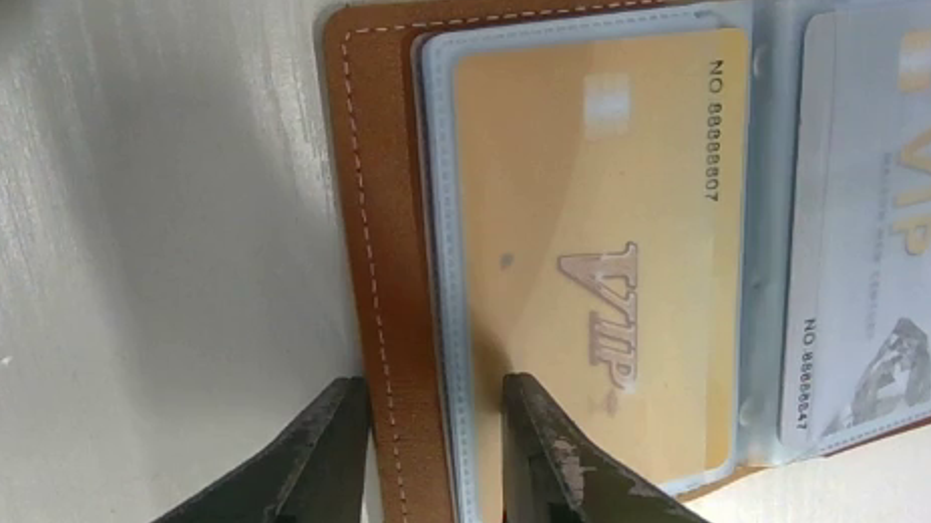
Q: The orange card at pixel 598,242 sideways from the fingers: how far? No need to be exact.
A: 3 cm to the right
Q: How much farther forward along the tool axis is the brown card holder at pixel 389,262 than the fingertips? No need to be exact.
A: 1 cm
Q: Is the closest approach of the TCP's axis to the brown card holder at pixel 389,262 within 4.5 cm?
A: yes
Q: Project the fingertip-to-orange card at pixel 598,242 vector onto the approach axis: how long is it? No need to be exact.
A: 2 cm
